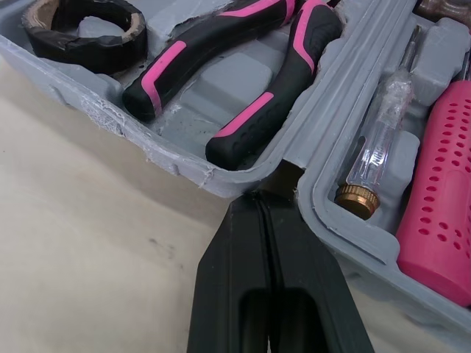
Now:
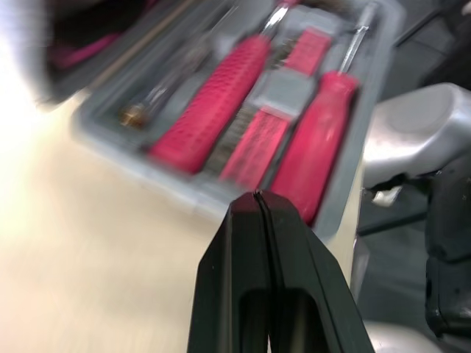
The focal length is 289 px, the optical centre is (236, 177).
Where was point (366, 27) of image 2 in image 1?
out of view
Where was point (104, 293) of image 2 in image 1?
out of view
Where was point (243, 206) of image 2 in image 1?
on the gripper
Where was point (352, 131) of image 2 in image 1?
out of view
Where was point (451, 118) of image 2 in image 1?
out of view
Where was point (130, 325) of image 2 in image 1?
out of view
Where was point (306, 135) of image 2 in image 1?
out of view
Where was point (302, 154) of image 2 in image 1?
out of view
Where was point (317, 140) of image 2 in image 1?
out of view
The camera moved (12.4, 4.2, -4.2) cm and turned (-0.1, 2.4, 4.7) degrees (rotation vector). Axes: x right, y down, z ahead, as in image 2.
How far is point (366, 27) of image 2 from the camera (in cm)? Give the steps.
Same point in image 1: out of view, so can't triangulate
Depth ≈ 19.6 cm
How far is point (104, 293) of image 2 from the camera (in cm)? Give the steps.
Same point in image 1: out of view, so can't triangulate
Depth ≈ 10.3 cm
